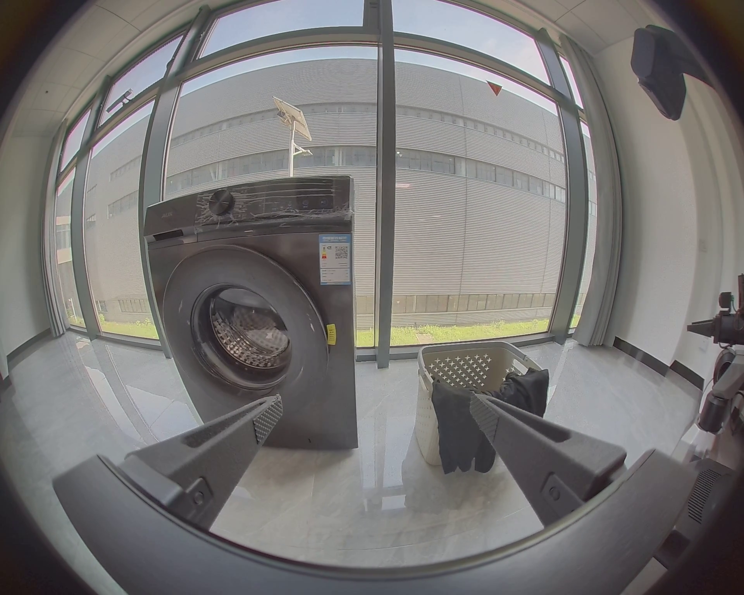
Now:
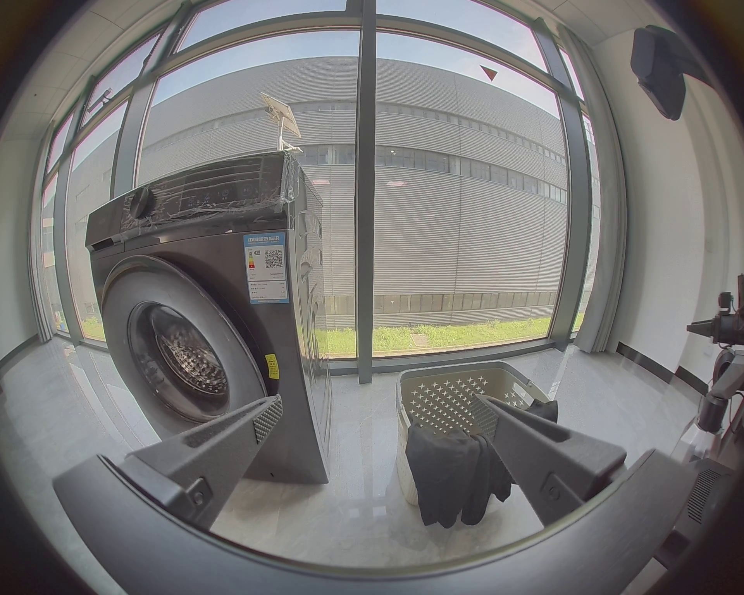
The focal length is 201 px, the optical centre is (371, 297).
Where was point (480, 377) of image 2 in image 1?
[485, 354]
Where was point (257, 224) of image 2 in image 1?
[330, 227]
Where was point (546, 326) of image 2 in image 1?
[547, 323]
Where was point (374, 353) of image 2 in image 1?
[391, 343]
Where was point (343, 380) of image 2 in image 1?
[362, 366]
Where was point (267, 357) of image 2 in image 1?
[328, 327]
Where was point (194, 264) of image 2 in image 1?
[274, 254]
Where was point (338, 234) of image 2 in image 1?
[361, 236]
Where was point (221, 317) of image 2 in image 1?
[302, 293]
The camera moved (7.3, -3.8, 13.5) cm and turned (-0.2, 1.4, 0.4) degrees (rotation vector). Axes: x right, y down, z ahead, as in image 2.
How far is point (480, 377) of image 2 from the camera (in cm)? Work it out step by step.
In image 1: (485, 354)
Lens distortion: too large to triangulate
Estimated depth ≈ 56.1 cm
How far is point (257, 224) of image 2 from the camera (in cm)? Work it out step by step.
In image 1: (330, 227)
Lens distortion: too large to triangulate
Estimated depth ≈ 26.3 cm
